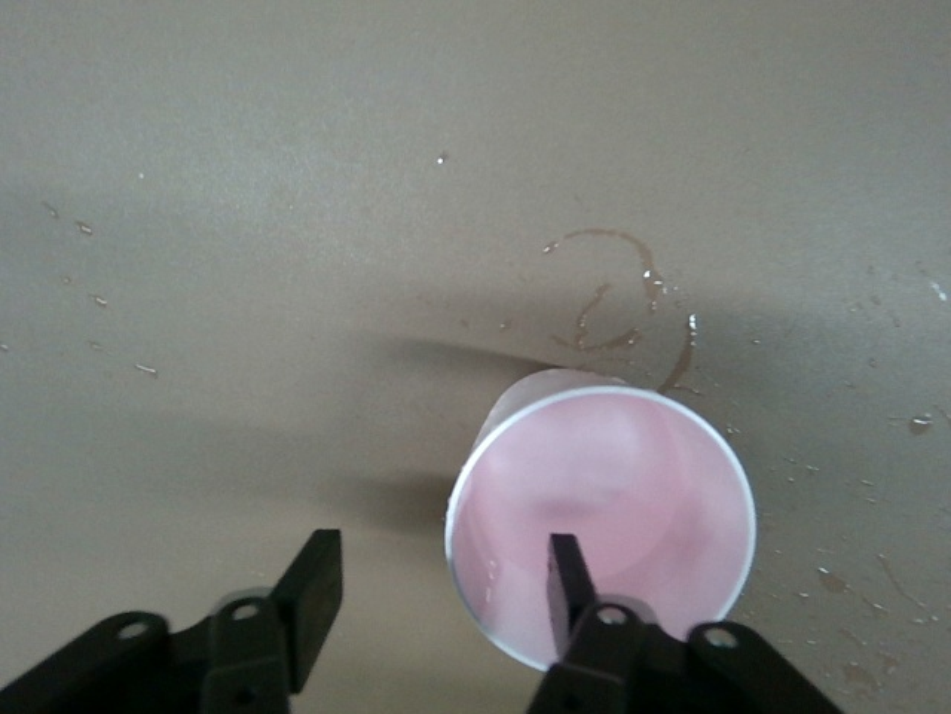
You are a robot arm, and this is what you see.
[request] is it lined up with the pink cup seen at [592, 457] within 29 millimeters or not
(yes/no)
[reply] no
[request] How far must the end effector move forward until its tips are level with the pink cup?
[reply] 51 millimeters
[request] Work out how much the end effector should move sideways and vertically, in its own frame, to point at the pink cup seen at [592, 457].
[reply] 52 millimeters to the right; 23 millimeters up
